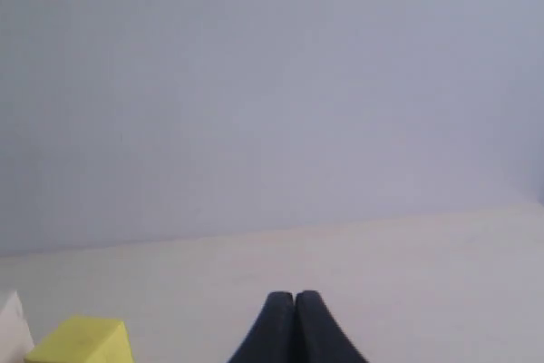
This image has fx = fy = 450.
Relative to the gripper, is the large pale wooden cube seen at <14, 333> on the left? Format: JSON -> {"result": true}
